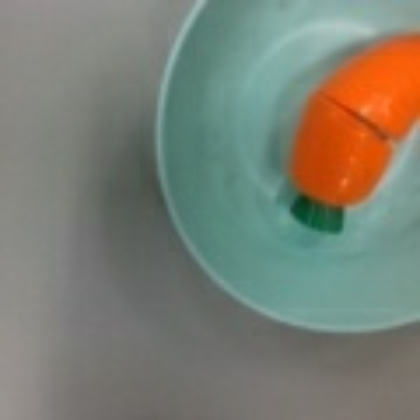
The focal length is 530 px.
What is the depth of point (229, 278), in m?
0.177
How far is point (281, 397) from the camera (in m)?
0.242
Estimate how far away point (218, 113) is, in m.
0.198
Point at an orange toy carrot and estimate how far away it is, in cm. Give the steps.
Location: (344, 145)
Opposite edges: (309, 99), (391, 147)
Apparent size = sqrt((391 - 309)**2 + (147 - 99)**2) = 95 px
True size ~ 3.2 cm
Depth = focal length * true size / apparent size = 530 * 3.2 / 95 = 17.9 cm
